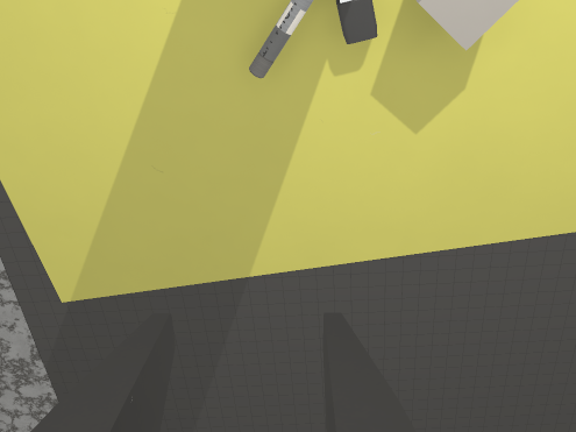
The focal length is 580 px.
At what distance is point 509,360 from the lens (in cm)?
51.4

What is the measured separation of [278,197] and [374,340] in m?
0.164

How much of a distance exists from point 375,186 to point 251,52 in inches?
5.13

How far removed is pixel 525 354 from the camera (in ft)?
1.672

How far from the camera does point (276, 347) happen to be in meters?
0.511

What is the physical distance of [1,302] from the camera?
1.588 meters

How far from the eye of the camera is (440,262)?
457mm

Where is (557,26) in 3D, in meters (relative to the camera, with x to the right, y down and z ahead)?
(0.168, -0.118, 0.354)

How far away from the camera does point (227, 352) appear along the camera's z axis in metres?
0.515

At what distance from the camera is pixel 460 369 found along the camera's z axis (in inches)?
20.53

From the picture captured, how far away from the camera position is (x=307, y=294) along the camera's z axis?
18.79 inches

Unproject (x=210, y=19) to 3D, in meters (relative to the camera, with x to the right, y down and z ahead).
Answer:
(-0.048, -0.122, 0.358)

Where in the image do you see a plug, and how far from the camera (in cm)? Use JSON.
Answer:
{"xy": [355, 6], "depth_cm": 33.5}
